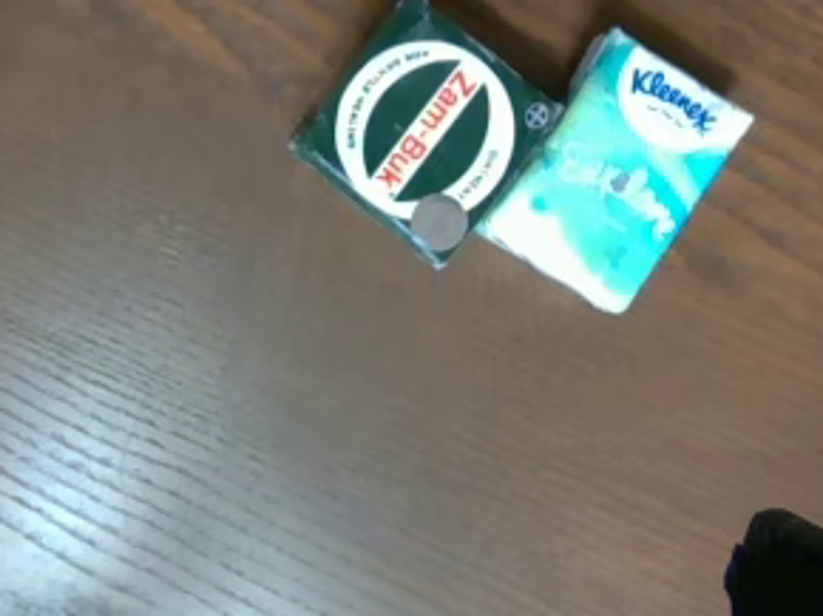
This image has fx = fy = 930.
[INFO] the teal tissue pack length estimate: 7 cm
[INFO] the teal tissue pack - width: 5 cm
